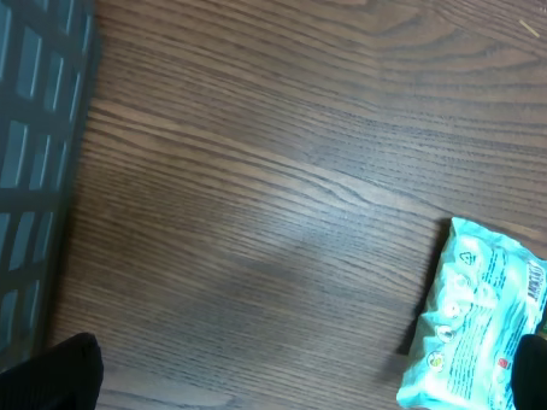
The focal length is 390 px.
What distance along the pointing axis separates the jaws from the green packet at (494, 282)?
13.5 centimetres
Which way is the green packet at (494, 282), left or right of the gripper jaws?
Right
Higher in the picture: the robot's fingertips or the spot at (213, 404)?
The robot's fingertips
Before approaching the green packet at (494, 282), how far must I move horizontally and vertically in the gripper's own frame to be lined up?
Right 12.3 centimetres, down 7.4 centimetres
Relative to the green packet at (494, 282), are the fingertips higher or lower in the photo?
Lower
